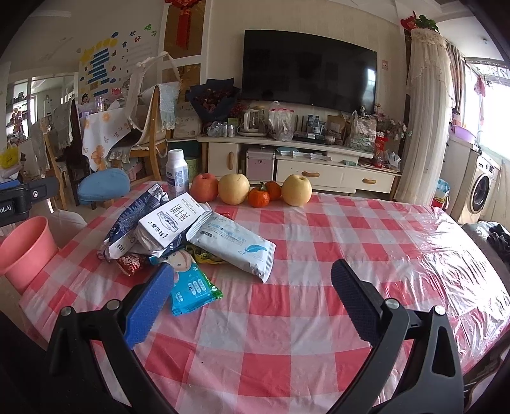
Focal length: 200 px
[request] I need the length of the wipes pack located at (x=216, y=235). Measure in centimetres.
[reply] 14.1
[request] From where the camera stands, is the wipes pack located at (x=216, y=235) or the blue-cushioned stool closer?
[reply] wipes pack
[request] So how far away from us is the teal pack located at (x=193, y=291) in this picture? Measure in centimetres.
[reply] 23.2
